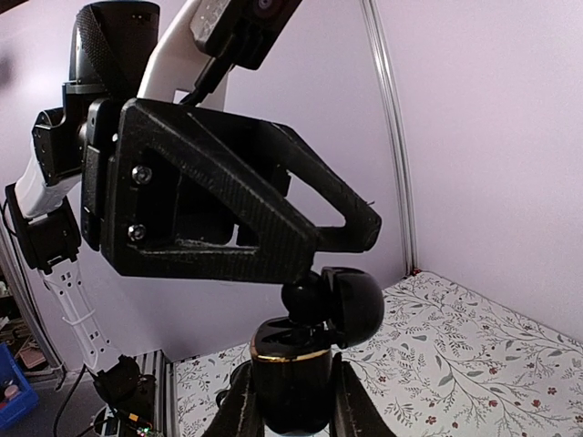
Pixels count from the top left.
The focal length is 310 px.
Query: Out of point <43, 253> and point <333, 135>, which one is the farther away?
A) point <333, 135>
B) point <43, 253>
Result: A
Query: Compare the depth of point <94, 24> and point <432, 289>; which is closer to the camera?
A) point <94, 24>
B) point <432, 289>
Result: A
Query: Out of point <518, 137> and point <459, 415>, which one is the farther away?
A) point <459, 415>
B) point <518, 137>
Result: B
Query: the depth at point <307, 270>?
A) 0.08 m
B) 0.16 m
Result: A
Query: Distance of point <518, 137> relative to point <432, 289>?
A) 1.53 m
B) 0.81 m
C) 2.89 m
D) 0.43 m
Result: D
